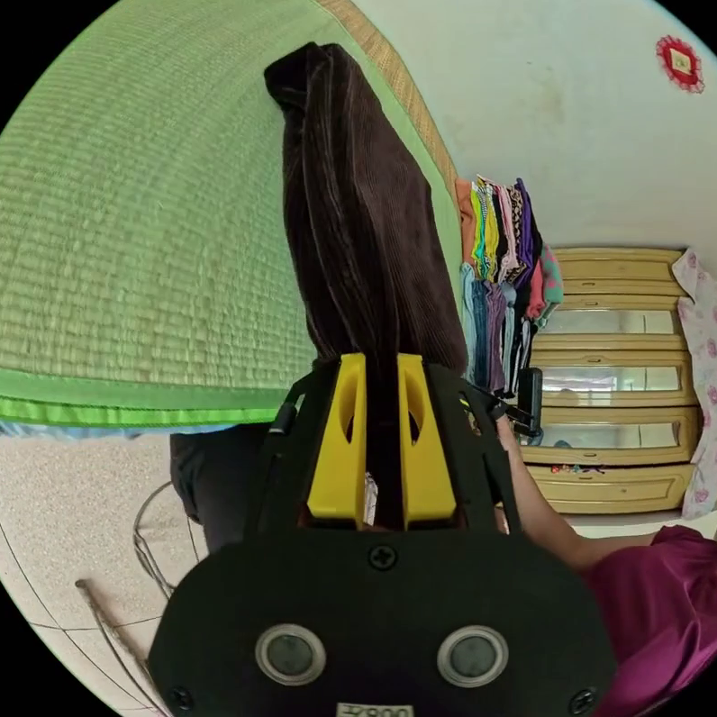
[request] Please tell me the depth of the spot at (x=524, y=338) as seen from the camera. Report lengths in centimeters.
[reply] 136 centimeters
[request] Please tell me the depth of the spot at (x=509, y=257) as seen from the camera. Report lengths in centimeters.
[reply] 106 centimeters
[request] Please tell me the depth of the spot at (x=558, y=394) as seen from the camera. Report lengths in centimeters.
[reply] 177 centimeters
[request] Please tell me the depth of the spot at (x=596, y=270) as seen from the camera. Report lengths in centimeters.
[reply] 154 centimeters
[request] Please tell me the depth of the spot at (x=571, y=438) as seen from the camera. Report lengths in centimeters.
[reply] 172 centimeters
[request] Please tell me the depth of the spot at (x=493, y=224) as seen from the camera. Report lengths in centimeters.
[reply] 108 centimeters
